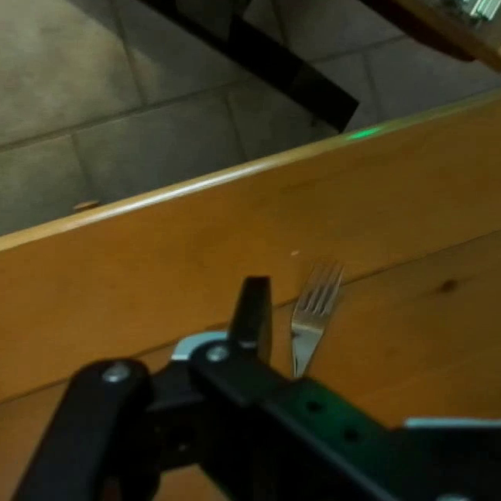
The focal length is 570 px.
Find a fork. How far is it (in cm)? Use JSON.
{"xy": [317, 298], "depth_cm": 35.9}
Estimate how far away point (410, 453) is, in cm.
7.9
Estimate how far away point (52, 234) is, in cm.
32.0
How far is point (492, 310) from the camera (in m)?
0.380
